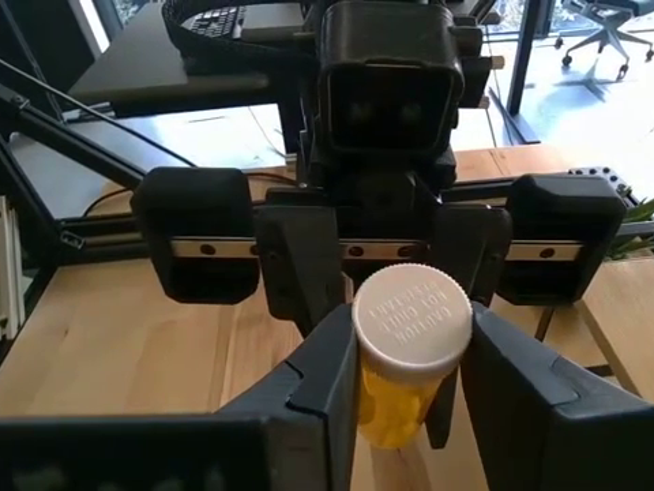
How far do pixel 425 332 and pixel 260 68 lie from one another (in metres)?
0.806

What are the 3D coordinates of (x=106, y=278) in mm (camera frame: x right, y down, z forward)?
(-258, 40, 549)

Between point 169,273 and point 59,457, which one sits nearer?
point 59,457

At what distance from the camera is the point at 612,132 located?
224.0 cm

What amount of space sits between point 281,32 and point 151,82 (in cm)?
26.3

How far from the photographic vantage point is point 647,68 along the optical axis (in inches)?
109.13

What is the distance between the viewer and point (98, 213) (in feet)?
2.093

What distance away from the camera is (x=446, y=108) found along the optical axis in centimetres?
14.9

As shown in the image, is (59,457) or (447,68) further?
(447,68)

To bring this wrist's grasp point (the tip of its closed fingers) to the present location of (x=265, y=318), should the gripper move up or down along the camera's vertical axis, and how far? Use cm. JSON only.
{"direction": "down", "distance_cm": 5.9}

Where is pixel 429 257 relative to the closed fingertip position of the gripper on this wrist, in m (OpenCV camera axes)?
(0.015, -0.015, 0.047)

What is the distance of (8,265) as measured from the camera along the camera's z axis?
50.6 centimetres

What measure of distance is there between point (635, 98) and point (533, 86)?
0.605 meters

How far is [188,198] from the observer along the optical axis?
0.159 m

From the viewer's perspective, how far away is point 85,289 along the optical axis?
1.770 ft

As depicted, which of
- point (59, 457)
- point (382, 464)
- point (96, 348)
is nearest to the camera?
point (59, 457)

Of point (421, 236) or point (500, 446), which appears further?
point (421, 236)

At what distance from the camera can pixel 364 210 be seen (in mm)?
166

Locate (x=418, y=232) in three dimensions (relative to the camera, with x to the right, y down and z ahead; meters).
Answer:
(0.036, -0.005, 0.168)

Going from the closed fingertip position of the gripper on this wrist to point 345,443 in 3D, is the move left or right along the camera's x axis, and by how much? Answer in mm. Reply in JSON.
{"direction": "left", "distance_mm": 18}

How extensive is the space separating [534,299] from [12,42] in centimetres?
286.5

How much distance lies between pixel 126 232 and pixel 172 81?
14.16 inches

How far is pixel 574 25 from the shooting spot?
9.712 feet

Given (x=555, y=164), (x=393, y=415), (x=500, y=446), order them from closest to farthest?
(x=500, y=446)
(x=393, y=415)
(x=555, y=164)

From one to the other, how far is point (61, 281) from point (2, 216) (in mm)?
95

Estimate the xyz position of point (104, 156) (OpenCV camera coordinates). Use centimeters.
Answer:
(-22.9, -9.3, 48.1)

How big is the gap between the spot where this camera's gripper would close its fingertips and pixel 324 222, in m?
0.065
